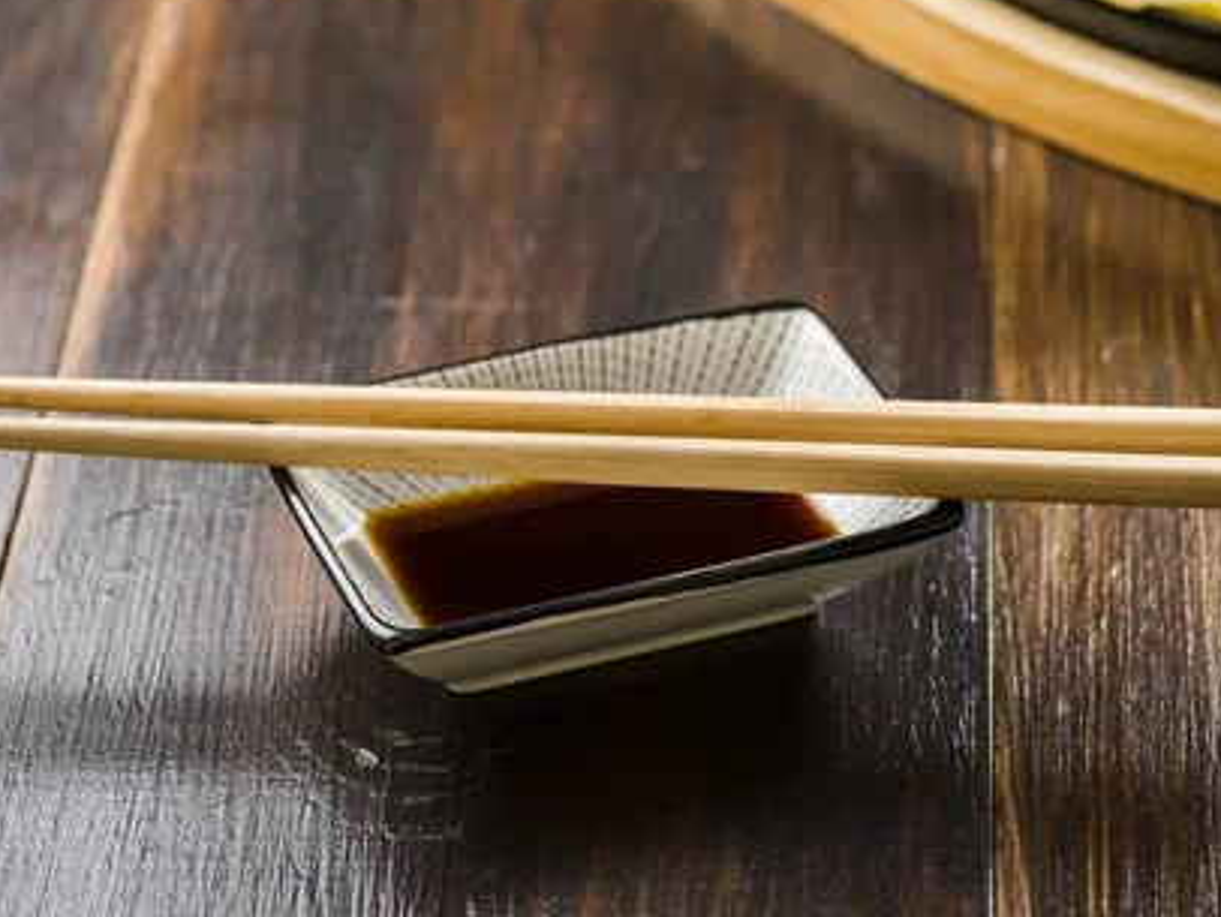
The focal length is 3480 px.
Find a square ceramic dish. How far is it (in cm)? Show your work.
Pixel: (636, 605)
Opposite edges: (335, 581), (954, 503)
Size in the image = sqrt((954 - 335)^2 + (581 - 503)^2) = 624 px
True size ≈ 9.7 cm
Distance = focal length * true size / size in the image = 3480 * 9.7 / 624 = 54.1 cm
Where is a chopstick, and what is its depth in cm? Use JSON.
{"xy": [660, 461], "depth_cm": 51.8}
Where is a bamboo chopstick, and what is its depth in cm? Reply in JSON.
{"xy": [630, 410], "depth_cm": 52.7}
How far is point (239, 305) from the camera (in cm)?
64.7
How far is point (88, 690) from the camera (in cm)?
55.4
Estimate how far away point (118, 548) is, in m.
0.584
